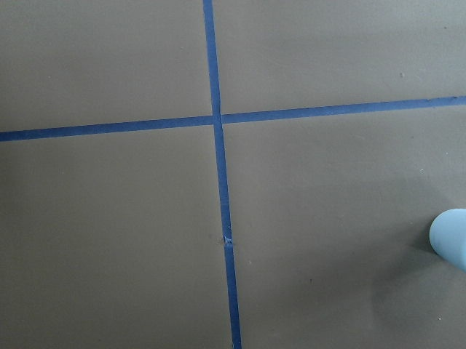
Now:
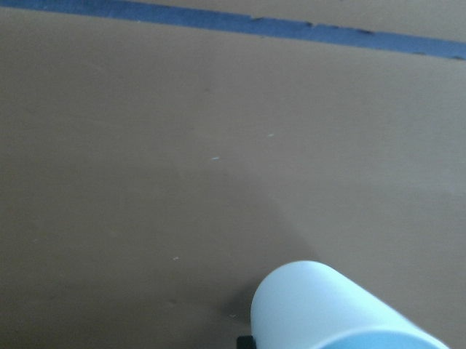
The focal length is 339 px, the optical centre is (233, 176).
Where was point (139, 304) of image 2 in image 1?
[394, 250]
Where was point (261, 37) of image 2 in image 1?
[434, 107]
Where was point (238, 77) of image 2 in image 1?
[426, 128]
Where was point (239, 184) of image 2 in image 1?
[434, 181]
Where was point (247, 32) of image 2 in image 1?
[426, 106]
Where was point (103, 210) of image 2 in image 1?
[370, 205]
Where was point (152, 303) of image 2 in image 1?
[400, 249]
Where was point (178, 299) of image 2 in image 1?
[413, 244]
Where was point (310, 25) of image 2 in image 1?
[456, 97]
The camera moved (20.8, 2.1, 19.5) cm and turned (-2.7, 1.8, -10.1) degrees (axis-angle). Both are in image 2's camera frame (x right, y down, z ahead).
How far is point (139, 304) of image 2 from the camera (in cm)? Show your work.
Match in image 1: (394, 250)
Lens distortion: small
Corrected for the turn = (394, 250) rotated by (2.7, -1.8, 10.1) degrees = (366, 258)
Shift in x = 366 - 139 = 227 px
Pixels from centre = 366 - 233 = 133 px
Depth = (focal length * move right - pixels from centre * move ahead) / shift = (339 * 20.8 - 133 * 19.5) / 227 = (7051.2 - 2593.5) / 227 = 4457.7 / 227 = 19.6 cm
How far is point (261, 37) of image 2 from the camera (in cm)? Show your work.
Match in image 1: (434, 107)
Lens distortion: small
Corrected for the turn = (434, 107) rotated by (2.7, -1.8, 10.1) degrees = (432, 127)
Shift in x = 432 - 261 = 171 px
Pixels from centre = 432 - 233 = 199 px
Depth = (focal length * move right - pixels from centre * move ahead) / shift = (339 * 20.8 - 199 * 19.5) / 171 = (7051.2 - 3880.5) / 171 = 3170.7 / 171 = 18.5 cm
